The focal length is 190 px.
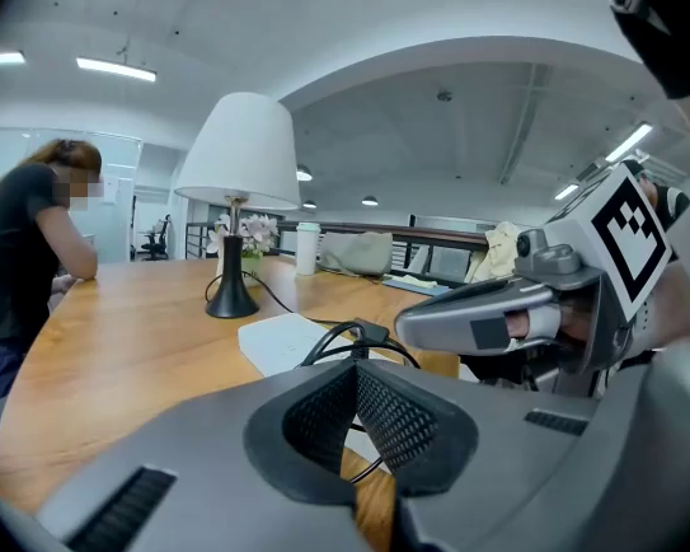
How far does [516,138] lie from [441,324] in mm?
4444

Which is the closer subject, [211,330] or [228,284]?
[211,330]

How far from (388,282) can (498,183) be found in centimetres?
550.4

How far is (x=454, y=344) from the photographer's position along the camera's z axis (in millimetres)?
106

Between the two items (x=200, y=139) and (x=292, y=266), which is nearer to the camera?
(x=200, y=139)

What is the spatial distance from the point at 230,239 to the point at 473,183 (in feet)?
18.556

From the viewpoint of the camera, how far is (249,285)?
18.14 inches

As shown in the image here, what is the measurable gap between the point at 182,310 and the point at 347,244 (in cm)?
61.1

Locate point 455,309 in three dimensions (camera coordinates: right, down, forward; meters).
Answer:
(0.066, 0.021, 0.104)

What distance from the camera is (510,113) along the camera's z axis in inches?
66.05

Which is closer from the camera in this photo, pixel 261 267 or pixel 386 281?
pixel 261 267

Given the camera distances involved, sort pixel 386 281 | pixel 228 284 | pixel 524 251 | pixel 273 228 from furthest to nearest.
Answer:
pixel 386 281, pixel 273 228, pixel 228 284, pixel 524 251

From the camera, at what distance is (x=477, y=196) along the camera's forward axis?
13.828 feet

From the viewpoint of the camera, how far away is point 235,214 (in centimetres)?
29.8

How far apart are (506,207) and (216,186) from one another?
240.89 inches

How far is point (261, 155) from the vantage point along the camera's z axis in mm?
225

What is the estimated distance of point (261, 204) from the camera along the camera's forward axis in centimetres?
33.5

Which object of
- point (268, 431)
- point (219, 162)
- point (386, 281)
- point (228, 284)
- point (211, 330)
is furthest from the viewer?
point (386, 281)

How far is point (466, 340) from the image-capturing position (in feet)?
0.329

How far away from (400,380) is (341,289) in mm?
480

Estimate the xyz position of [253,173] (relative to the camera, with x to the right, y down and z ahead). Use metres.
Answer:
(-0.121, -0.132, 0.219)

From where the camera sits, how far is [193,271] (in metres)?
0.540

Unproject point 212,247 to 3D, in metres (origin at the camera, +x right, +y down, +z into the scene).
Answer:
(-0.302, -0.062, 0.390)
